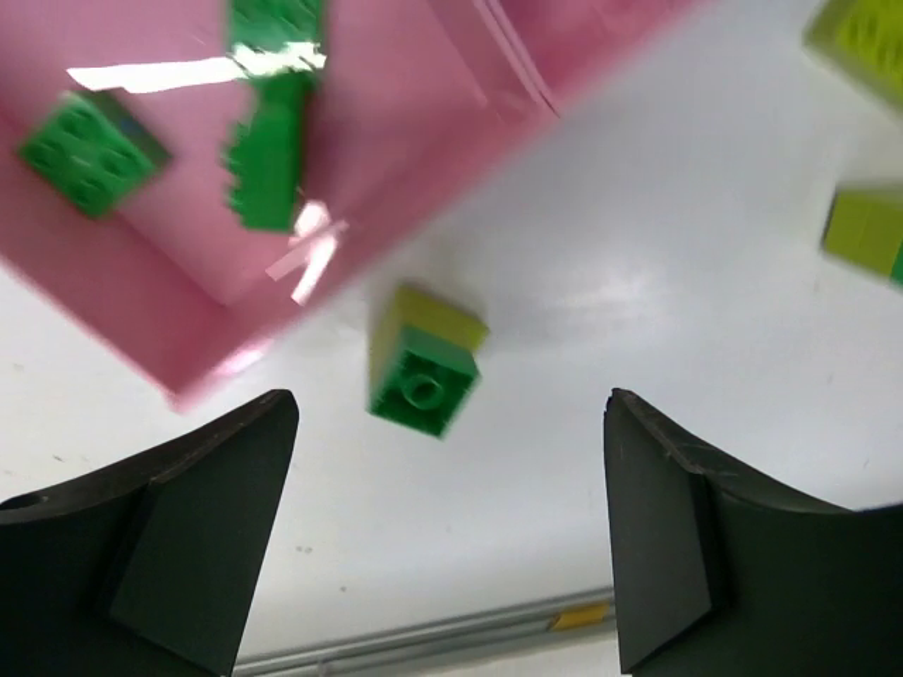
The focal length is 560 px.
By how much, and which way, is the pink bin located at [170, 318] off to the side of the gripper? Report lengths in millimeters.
Left by 98 mm.
